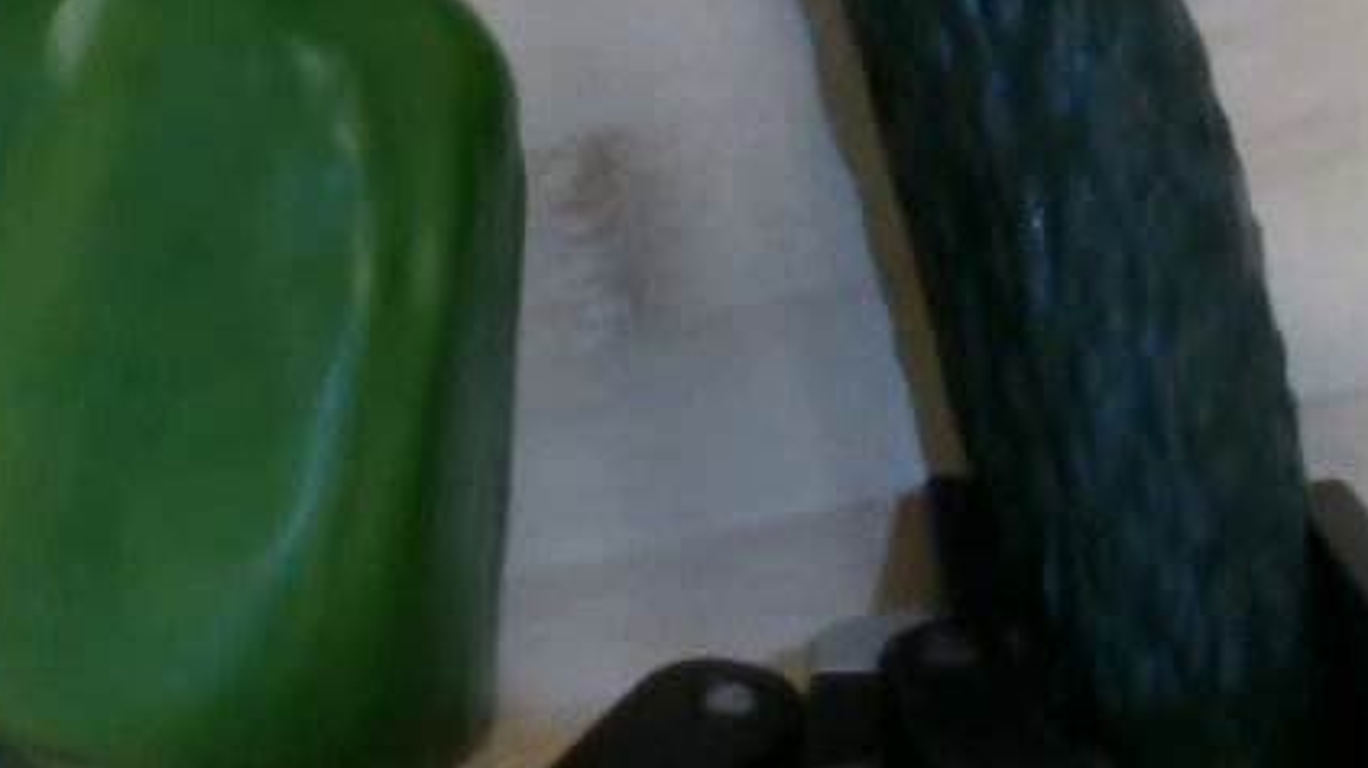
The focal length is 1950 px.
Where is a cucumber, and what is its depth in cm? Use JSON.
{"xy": [1068, 173], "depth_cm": 15.5}
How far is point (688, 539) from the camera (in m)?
0.215
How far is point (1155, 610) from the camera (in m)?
0.151
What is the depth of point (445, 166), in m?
0.168
